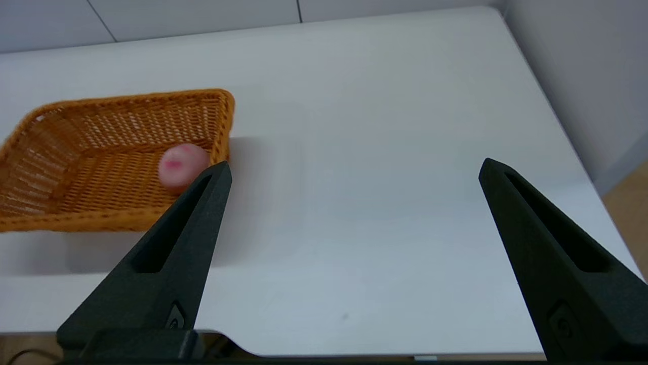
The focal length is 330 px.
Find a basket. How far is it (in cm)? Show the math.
Pixel: (101, 152)
Edges: (113, 97), (120, 231)
Size in pixels = sqrt((120 - 113)**2 + (231 - 97)**2) = 134 px
True size ~ 17.2 cm
Distance = focal length * true size / size in pixels = 330 * 17.2 / 134 = 42.4 cm
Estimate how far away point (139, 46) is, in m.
0.651
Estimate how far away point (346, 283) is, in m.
0.330
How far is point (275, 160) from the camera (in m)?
0.436
